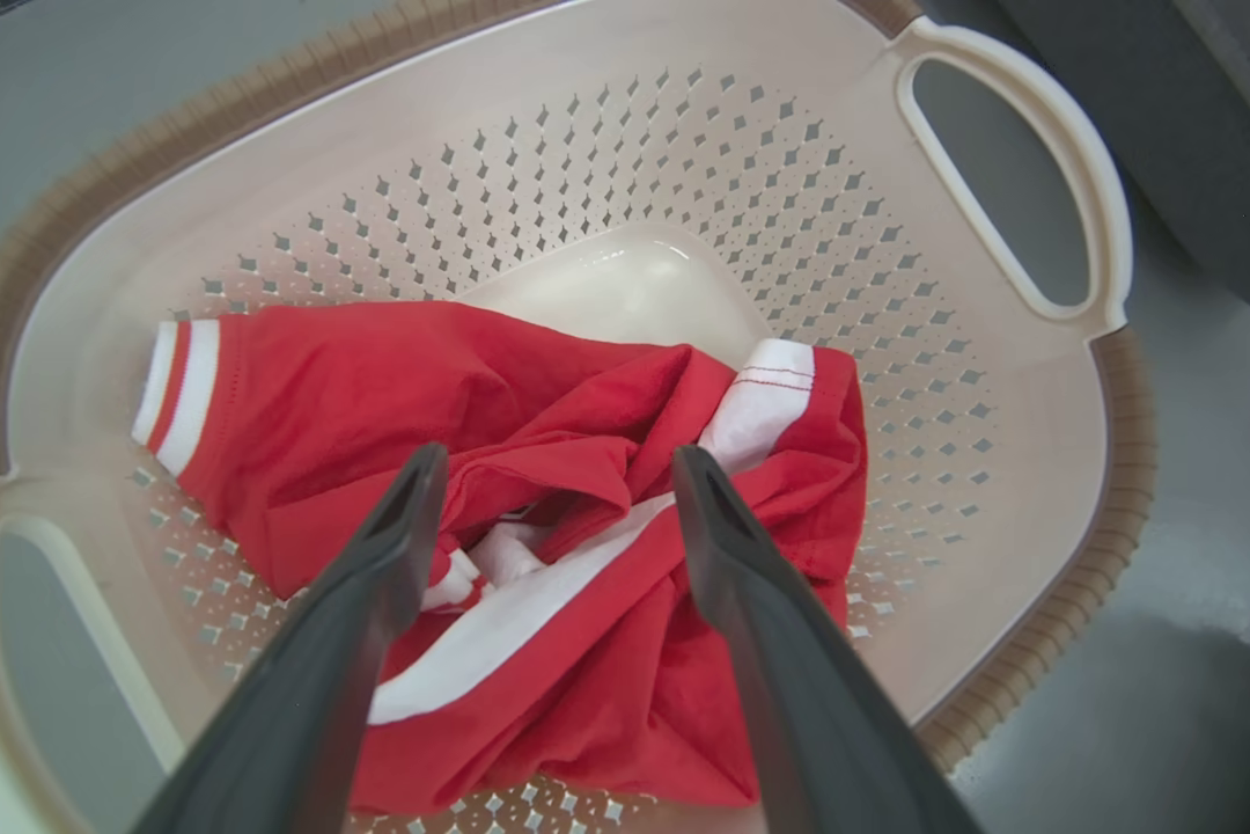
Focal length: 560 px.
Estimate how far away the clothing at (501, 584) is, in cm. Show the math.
True span ~ 16.4 cm
Edges: (497, 311), (505, 786)
Apparent span = sqrt((505 - 497)**2 + (786 - 311)**2) = 475 px
Depth = focal length * true span / apparent span = 560 * 16.4 / 475 = 19.3 cm
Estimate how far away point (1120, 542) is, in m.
0.143
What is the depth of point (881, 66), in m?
0.182
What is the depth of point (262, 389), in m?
0.171
